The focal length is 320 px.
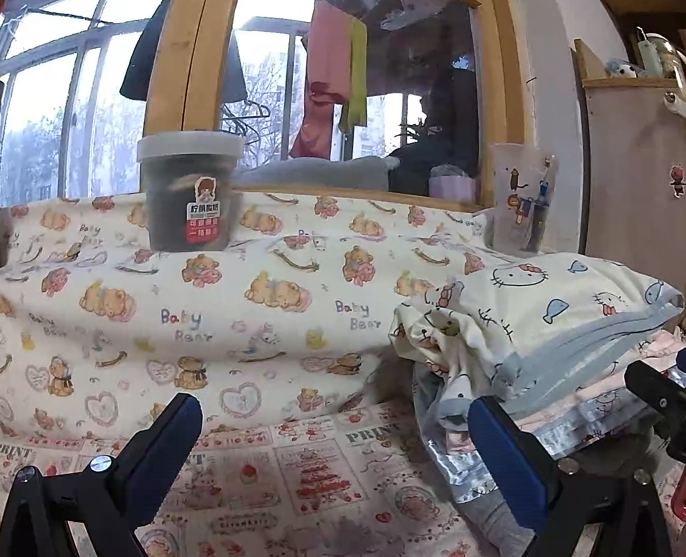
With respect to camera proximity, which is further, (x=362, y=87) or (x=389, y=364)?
(x=362, y=87)

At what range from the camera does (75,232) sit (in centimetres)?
25.9

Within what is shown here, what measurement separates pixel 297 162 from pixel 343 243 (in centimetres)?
36.5

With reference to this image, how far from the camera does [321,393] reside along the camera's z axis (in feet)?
0.880

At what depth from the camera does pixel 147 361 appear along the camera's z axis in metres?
0.212

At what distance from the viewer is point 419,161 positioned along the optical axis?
2.102ft

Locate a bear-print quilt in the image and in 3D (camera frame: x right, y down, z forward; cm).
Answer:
(180,311), at (-11.4, 2.2, 20.0)

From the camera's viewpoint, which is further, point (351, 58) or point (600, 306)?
point (351, 58)

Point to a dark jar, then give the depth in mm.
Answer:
(190, 193), 234 mm

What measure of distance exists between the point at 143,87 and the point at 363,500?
822 millimetres

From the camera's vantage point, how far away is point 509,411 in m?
0.158

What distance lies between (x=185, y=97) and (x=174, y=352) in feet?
1.026

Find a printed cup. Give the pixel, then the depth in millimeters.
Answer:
(522, 198), 379 millimeters

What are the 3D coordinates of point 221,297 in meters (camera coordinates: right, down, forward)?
(-0.086, 0.013, 0.211)

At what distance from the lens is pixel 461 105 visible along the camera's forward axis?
2.178 ft

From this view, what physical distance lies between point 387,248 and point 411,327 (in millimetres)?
90

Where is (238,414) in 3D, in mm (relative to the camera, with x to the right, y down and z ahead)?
(-89, 114, 241)

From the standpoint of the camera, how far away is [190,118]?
0.325 metres

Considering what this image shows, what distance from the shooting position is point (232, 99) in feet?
2.030

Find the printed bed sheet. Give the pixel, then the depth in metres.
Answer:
[283,486], 0.185 metres

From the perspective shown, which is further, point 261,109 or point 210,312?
point 261,109
